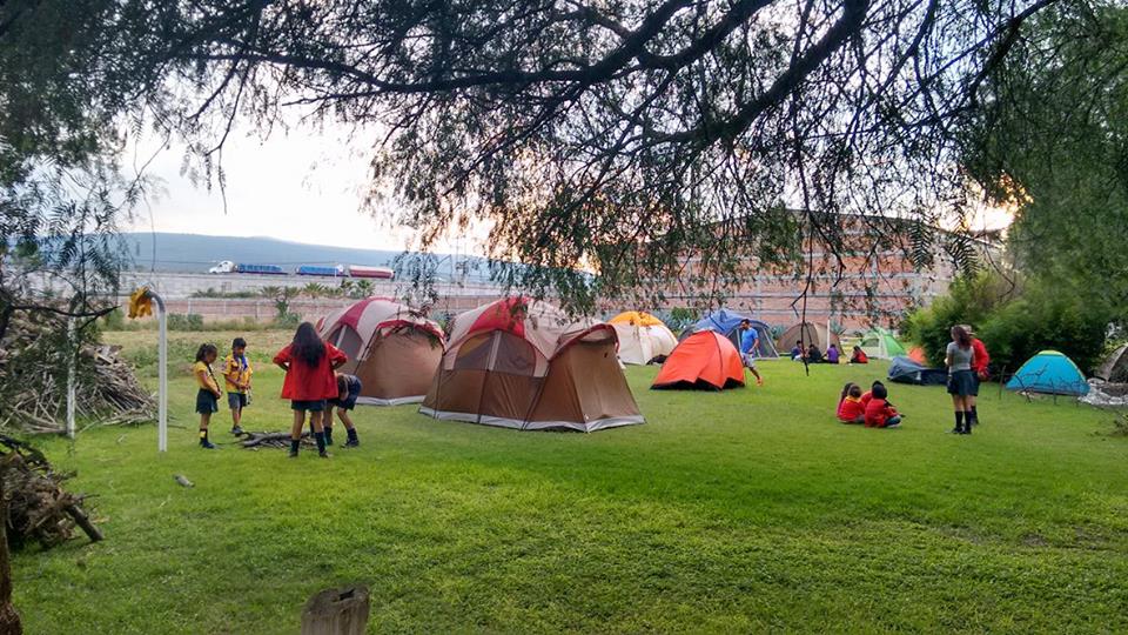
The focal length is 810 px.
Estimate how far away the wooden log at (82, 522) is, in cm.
563.3
